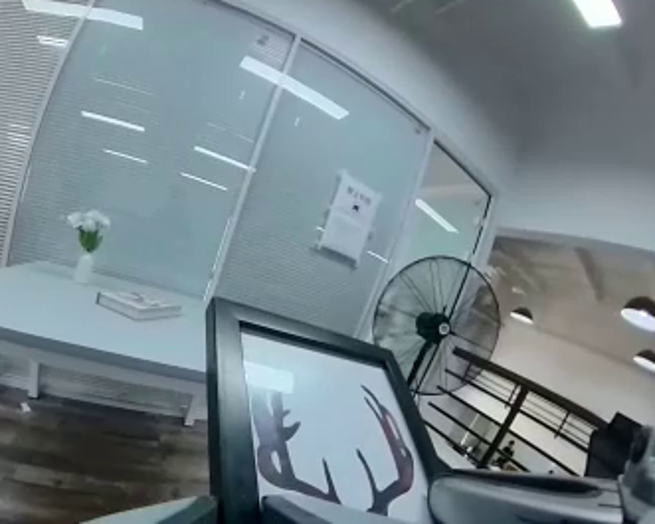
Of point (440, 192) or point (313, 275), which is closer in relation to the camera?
point (313, 275)

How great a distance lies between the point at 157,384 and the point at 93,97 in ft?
4.770

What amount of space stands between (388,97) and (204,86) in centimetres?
118.0

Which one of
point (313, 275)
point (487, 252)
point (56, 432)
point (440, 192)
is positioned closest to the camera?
point (56, 432)

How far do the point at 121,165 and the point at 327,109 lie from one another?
1.180 meters

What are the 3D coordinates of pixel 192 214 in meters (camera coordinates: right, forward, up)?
(-0.656, 1.443, 0.267)

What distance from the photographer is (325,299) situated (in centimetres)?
191.4

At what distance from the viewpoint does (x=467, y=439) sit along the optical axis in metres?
2.598

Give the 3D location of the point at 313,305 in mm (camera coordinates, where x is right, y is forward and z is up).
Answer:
(-81, 1874, -265)

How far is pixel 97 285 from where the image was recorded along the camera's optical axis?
0.938 meters

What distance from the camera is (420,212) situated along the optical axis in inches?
92.79

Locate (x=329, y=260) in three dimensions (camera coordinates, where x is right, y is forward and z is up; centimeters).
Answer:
(1.3, 190.4, 1.3)

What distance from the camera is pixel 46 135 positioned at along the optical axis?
103.5 centimetres

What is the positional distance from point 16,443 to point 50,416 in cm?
27.0

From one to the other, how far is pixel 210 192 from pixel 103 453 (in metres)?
1.389

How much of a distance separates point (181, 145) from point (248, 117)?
386 mm

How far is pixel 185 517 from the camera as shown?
0.057 metres

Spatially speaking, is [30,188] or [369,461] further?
[30,188]

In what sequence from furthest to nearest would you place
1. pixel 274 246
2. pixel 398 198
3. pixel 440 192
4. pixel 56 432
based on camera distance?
1. pixel 440 192
2. pixel 398 198
3. pixel 274 246
4. pixel 56 432

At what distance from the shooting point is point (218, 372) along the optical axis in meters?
0.114

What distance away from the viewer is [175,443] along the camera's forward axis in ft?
3.899

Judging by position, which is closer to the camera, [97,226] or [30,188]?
[97,226]

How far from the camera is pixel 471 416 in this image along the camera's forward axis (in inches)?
105.52
